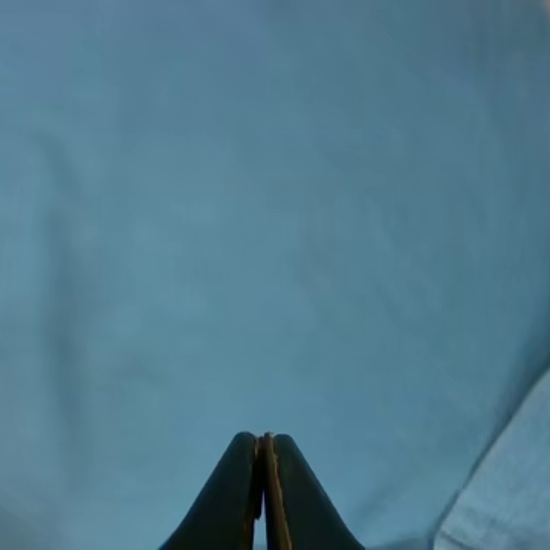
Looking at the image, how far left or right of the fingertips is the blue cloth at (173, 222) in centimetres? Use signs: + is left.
+5.0
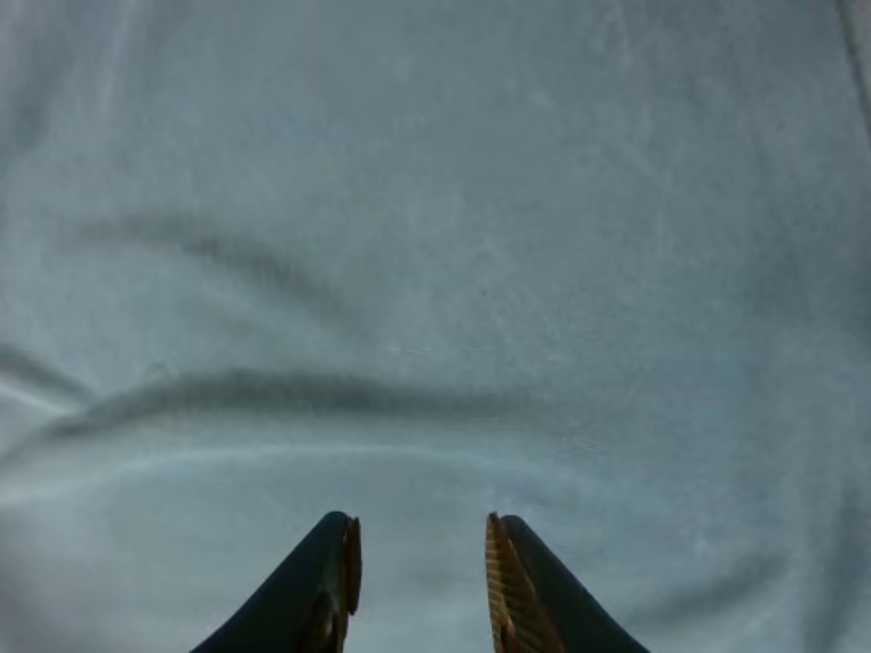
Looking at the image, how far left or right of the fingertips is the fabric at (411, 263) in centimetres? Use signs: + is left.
+0.5
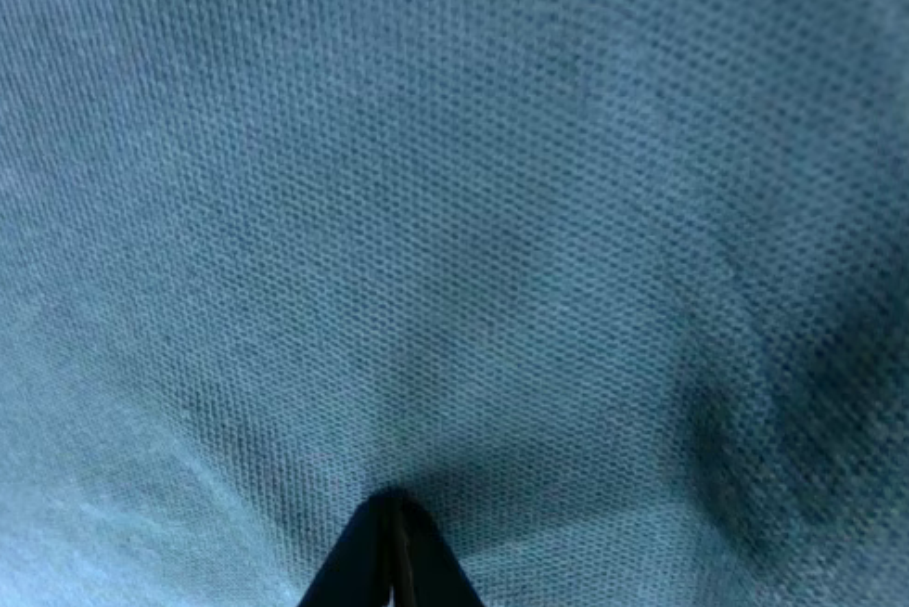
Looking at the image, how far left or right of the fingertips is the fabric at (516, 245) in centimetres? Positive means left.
-1.5
